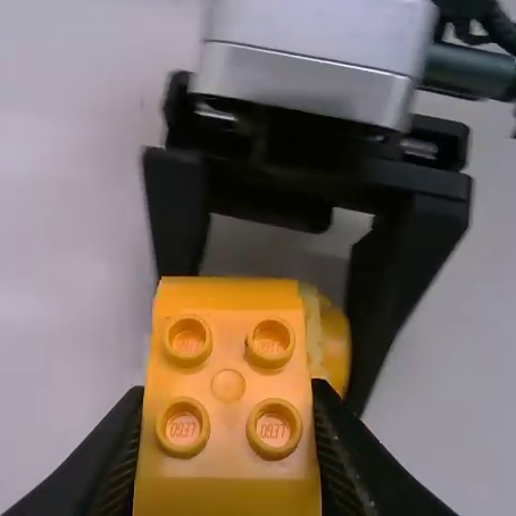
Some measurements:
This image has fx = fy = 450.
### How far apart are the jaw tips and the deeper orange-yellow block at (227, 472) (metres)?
Roughly 0.016 metres

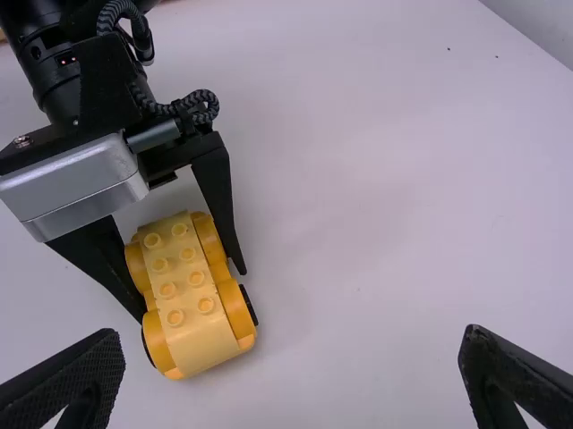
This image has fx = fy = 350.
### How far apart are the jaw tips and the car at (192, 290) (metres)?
Roughly 0.109 metres

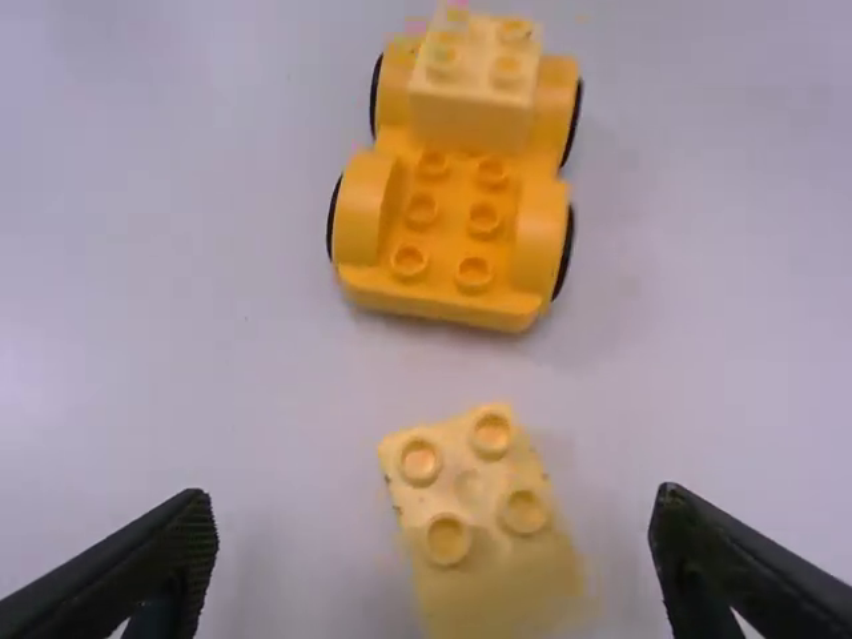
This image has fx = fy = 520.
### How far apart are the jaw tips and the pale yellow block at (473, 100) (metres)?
Roughly 0.097 metres

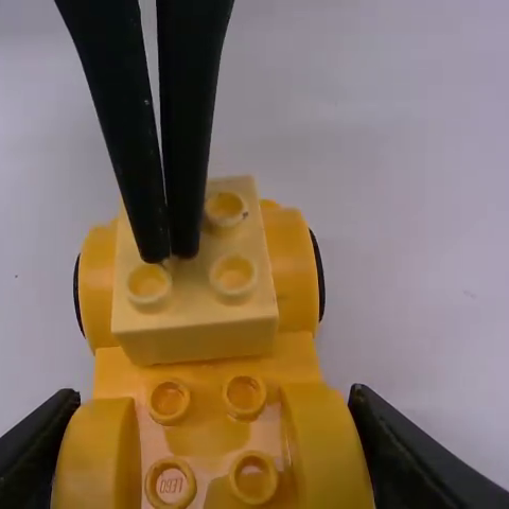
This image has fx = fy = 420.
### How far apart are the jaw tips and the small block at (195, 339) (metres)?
Roughly 0.025 metres

